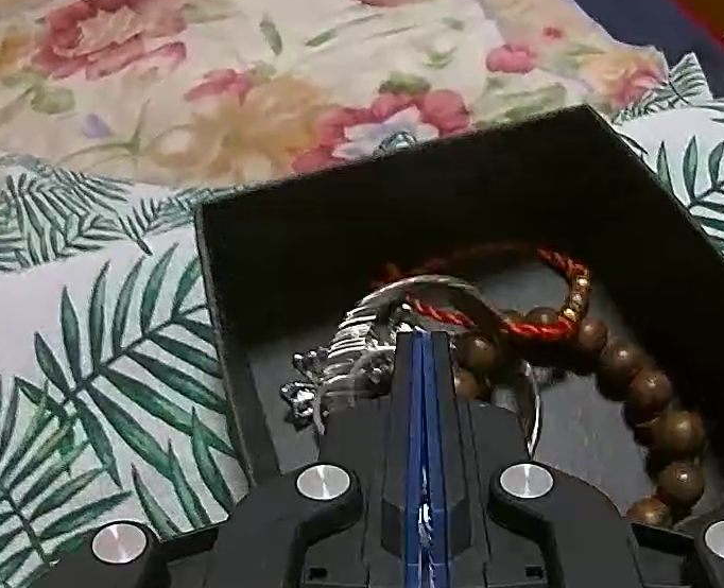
**Question:** distance from camera to pixel (250, 23)?
a: 33 centimetres
b: 55 centimetres
c: 92 centimetres
d: 20 centimetres
**Answer:** c

**Question:** I'd like the distance from the camera to pixel (58, 401).
a: 5 centimetres
b: 42 centimetres
c: 10 centimetres
d: 21 centimetres
**Answer:** d

**Question:** I need to know which of pixel (503, 445) and pixel (281, 196) is farther from the camera.
a: pixel (503, 445)
b: pixel (281, 196)
**Answer:** b

**Question:** What's the z-distance of pixel (108, 529) from the camera?
a: 3 centimetres
b: 2 centimetres
c: 8 centimetres
d: 5 centimetres
**Answer:** c

**Question:** Guess how far pixel (95, 351) is from the lens.
a: 44 centimetres
b: 5 centimetres
c: 22 centimetres
d: 11 centimetres
**Answer:** c

**Question:** quick q: pixel (89, 350) under 8.7 centimetres from the cam?
a: Yes
b: No
**Answer:** b

**Question:** how far apart pixel (108, 529) and pixel (250, 23)
a: 49 centimetres
b: 96 centimetres
**Answer:** b

**Question:** how far away is pixel (89, 350) from pixel (503, 445)
a: 35 centimetres
b: 17 centimetres
**Answer:** b

